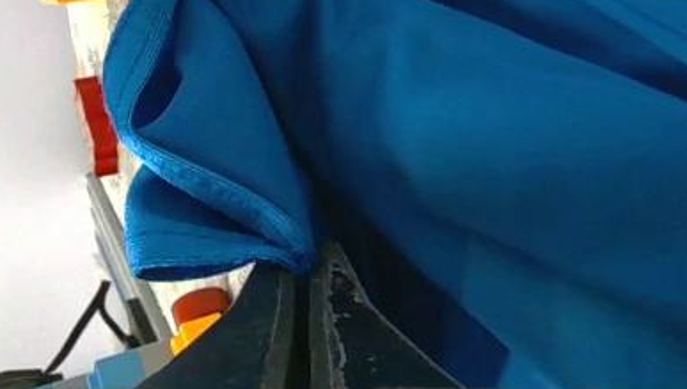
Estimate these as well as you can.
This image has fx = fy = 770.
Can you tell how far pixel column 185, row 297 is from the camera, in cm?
35.5 cm.

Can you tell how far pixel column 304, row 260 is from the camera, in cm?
12.5 cm.

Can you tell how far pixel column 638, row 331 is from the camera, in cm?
11.8 cm.

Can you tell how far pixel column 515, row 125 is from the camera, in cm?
12.0 cm.

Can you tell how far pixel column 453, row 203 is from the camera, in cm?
13.3 cm.

